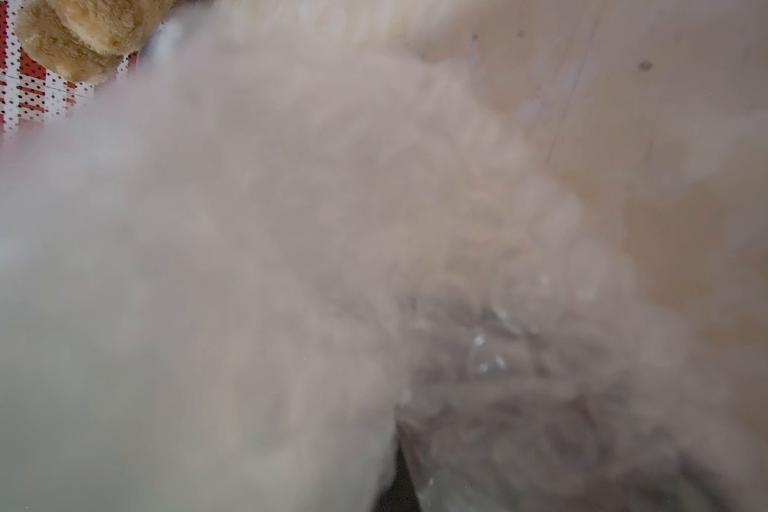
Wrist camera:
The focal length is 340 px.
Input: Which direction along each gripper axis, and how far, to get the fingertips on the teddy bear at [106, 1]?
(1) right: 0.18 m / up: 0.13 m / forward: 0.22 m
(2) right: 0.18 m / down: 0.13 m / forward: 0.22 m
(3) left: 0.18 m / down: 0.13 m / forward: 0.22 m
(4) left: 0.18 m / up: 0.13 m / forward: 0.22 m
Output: 4
